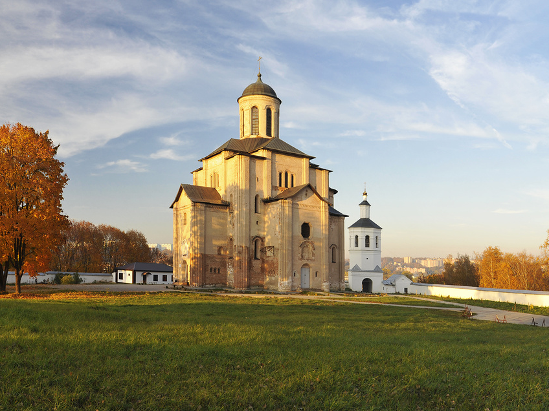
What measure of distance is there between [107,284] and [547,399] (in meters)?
45.0

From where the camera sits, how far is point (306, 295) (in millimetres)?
37976

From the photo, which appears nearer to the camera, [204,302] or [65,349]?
[65,349]

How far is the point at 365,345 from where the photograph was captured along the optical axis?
11260 mm

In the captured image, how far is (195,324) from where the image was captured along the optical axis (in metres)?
13.3

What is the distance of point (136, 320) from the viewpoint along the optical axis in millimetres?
13774

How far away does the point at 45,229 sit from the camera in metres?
25.2

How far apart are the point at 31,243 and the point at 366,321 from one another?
713 inches

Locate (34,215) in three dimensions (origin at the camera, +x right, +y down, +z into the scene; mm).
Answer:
(-12514, 525, 24828)

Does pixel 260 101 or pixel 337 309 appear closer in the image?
pixel 337 309

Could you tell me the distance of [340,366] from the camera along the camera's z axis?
29.5 ft

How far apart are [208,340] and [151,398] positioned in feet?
11.5

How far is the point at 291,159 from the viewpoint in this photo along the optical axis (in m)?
45.2

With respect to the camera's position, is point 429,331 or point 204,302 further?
point 204,302

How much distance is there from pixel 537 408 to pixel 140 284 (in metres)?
46.1

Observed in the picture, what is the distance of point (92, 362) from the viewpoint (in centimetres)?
827

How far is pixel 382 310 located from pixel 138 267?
36738mm

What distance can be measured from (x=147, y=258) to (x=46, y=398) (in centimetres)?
7540

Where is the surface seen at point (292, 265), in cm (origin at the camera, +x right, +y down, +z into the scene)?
(165, 533, 4208)

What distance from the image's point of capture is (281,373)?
27.7 ft

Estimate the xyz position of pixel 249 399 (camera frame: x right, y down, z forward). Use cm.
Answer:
(-38, 300, 729)

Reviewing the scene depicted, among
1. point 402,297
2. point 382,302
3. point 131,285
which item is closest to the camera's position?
point 382,302

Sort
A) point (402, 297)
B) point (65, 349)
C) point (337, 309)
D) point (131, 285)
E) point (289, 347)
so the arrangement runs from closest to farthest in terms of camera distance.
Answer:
point (65, 349) < point (289, 347) < point (337, 309) < point (402, 297) < point (131, 285)
